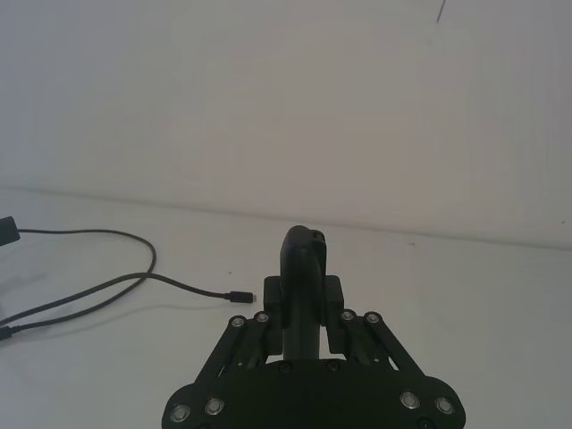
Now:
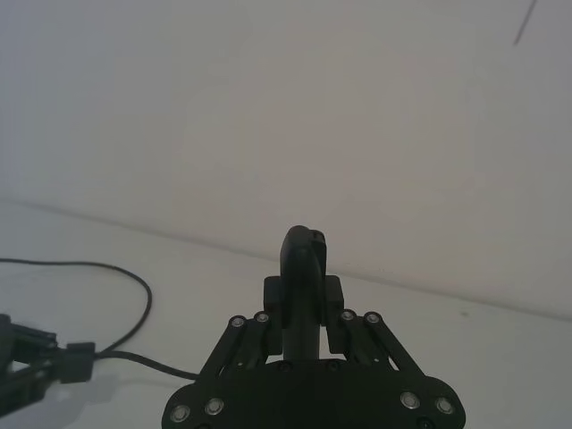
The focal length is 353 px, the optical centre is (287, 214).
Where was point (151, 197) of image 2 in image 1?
[142, 171]
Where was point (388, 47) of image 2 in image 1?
[345, 28]
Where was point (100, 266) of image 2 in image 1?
[104, 234]
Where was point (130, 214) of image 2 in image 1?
[123, 188]
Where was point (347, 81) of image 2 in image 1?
[312, 58]
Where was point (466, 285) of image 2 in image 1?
[421, 228]
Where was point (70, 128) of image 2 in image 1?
[60, 111]
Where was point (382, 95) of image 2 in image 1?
[343, 69]
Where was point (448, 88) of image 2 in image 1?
[396, 61]
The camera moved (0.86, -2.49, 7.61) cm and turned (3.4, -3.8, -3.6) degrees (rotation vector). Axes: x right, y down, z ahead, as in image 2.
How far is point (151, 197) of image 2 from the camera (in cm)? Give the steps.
Same point in image 1: (142, 171)
Lens distortion: small
Corrected for the turn = (142, 171) rotated by (-3.4, 3.8, 3.6) degrees = (172, 185)
Shift in x = 172 - 151 = 21 px
Pixels from centre = 172 - 287 = -115 px
Depth = (focal length · move right - pixels from centre · move ahead) / shift = (353 · 0.86 - (-115) · 7.61) / 21 = (303.58 - (-875.15)) / 21 = 1178.73 / 21 = 56.1 cm
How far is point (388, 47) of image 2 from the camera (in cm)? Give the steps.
Same point in image 1: (345, 28)
Lens distortion: small
Corrected for the turn = (345, 28) rotated by (-3.4, 3.8, 3.6) degrees = (378, 56)
Shift in x = 378 - 388 = -10 px
Pixels from centre = 378 - 287 = 91 px
Depth = (focal length · move right - pixels from centre · move ahead) / shift = (353 · 0.86 - 91 · 7.61) / (-10) = (303.58 - 692.51) / (-10) = -388.93 / (-10) = 38.9 cm
